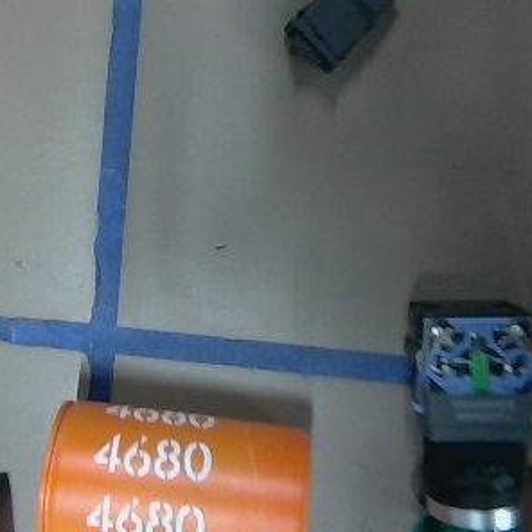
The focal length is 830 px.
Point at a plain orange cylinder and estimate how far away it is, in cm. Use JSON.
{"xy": [196, 493], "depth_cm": 24.2}
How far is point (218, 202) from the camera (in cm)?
28.5
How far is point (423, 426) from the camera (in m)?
0.286
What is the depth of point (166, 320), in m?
0.289
